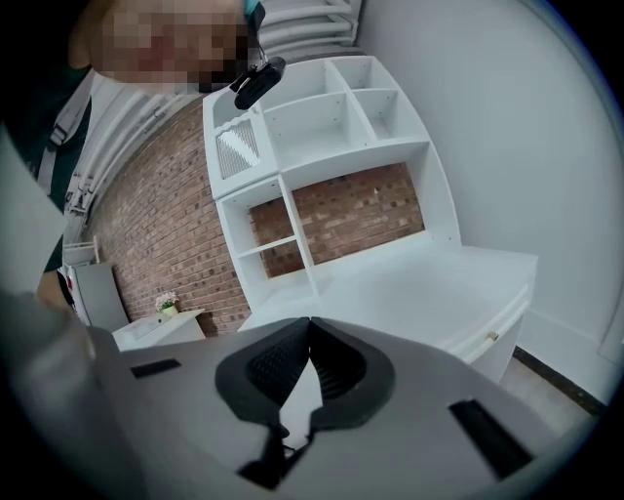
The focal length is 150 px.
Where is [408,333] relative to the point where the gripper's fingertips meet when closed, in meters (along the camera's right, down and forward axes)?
(0.206, 0.129, 0.148)

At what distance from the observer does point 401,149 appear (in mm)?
533

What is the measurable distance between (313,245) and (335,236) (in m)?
0.136

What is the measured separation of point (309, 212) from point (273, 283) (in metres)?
0.439

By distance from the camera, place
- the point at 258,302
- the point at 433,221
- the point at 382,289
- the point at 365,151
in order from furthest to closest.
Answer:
the point at 433,221 > the point at 258,302 > the point at 365,151 > the point at 382,289

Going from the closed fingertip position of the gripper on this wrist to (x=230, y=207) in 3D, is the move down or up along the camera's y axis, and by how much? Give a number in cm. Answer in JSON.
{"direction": "up", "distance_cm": 22.7}

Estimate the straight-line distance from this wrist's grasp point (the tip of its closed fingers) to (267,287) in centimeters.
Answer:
67.0

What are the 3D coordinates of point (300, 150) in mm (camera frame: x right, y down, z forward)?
(-70, -517, 707)

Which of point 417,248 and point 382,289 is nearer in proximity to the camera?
point 382,289

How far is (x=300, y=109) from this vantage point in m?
0.525

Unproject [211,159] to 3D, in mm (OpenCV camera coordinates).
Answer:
(-434, -370, 494)

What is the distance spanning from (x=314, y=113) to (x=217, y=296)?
1.218 metres

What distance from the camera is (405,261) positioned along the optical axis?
59.7 centimetres

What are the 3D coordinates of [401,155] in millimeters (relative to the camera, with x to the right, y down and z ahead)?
(430, -452, 596)

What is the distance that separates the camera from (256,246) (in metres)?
0.755

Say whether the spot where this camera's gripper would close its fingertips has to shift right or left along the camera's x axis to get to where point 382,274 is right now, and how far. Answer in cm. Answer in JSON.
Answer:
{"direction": "right", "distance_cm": 28.3}

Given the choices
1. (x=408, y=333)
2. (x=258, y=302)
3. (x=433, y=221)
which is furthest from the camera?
(x=433, y=221)

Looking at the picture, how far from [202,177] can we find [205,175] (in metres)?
0.027

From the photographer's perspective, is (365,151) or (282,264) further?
(282,264)

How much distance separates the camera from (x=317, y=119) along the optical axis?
615 mm

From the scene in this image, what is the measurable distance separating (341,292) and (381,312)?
0.195m

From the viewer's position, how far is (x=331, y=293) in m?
0.547

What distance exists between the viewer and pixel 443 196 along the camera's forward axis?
0.527 meters

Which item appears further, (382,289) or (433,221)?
(433,221)

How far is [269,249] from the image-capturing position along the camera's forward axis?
831 millimetres

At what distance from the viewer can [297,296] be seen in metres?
0.604

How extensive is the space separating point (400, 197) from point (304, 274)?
0.719m
